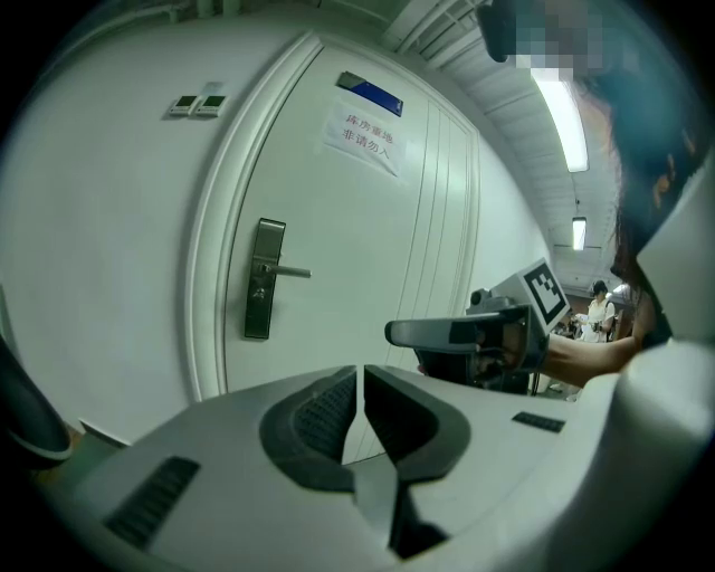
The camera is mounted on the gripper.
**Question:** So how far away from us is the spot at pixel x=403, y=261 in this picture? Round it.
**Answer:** Approximately 59 cm.

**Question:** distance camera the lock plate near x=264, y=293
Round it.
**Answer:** Approximately 42 cm.

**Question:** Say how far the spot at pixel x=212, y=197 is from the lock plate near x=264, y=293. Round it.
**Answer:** Approximately 29 cm.

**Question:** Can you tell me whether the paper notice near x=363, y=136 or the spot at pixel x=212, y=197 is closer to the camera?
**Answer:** The spot at pixel x=212, y=197.

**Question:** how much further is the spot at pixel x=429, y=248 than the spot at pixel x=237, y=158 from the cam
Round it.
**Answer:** Approximately 31 cm.

